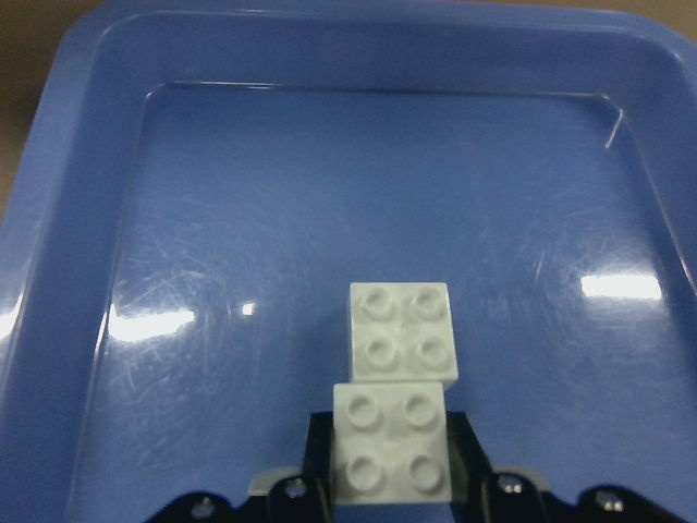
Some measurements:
L/R of the blue tray at (271, 217) w.r.t. gripper = Left.
gripper advance to level with the blue tray at (271, 217) = 4.5 cm.
the blue tray at (271, 217) vertical alignment error from the tool axis, hand camera = Up: 7.0 cm.
